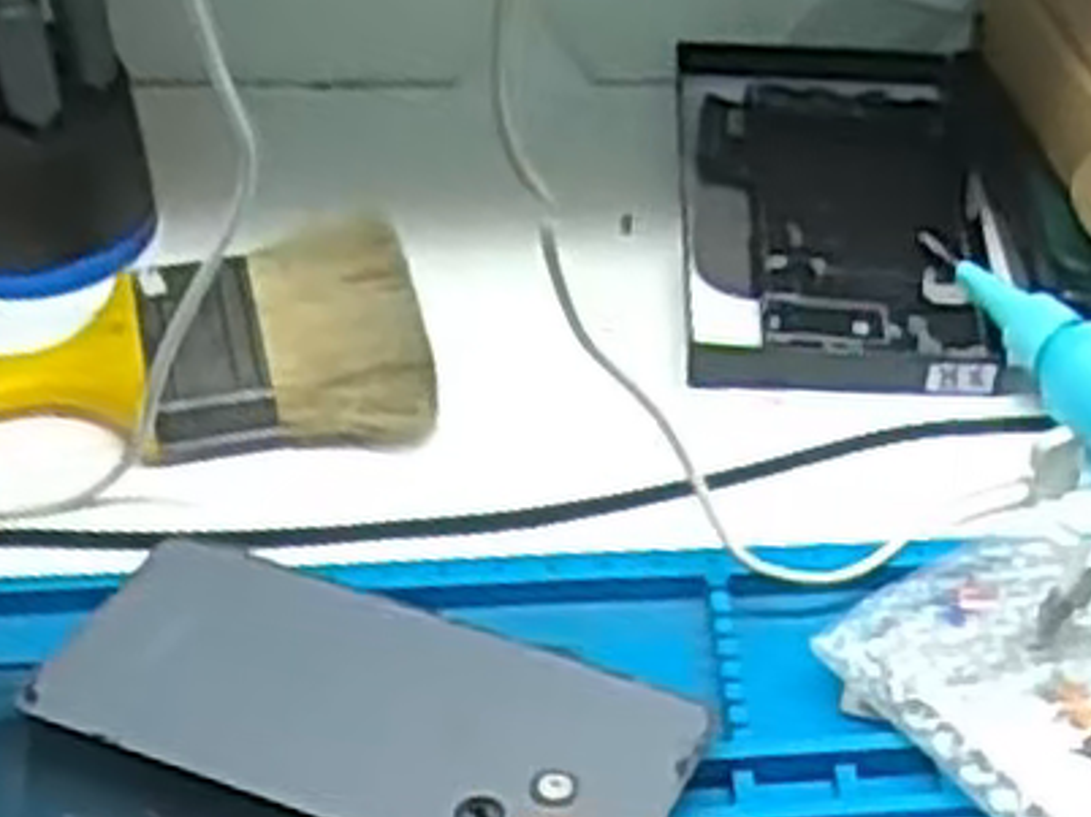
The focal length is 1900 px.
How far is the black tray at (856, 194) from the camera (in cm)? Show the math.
Opposite edges: (845, 50), (845, 392)
True size ~ 11.8 cm
Size in pixels = 392 - 50 = 342 px
Depth = focal length * true size / size in pixels = 1900 * 11.8 / 342 = 65.6 cm
